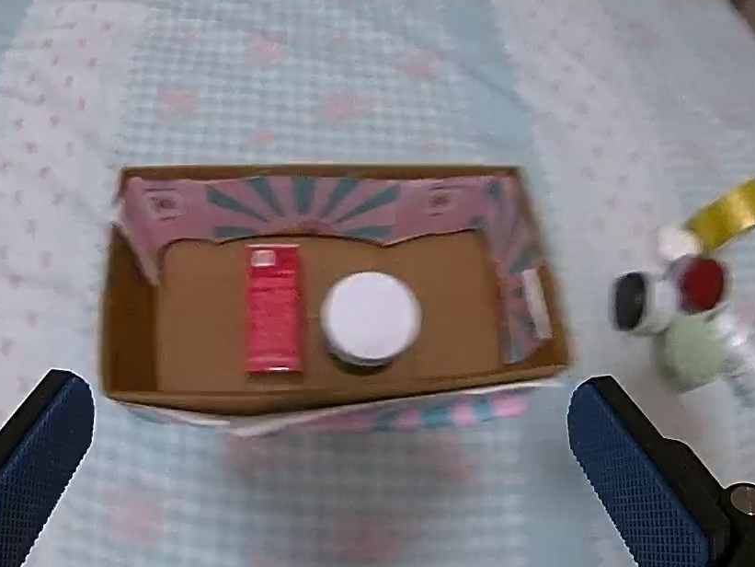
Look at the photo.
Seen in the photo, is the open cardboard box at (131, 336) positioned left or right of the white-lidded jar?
left
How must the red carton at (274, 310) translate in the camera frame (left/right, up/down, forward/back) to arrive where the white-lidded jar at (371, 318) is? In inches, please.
2.8 right, then 0.2 down, then 0.3 back
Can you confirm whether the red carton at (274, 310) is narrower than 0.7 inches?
No
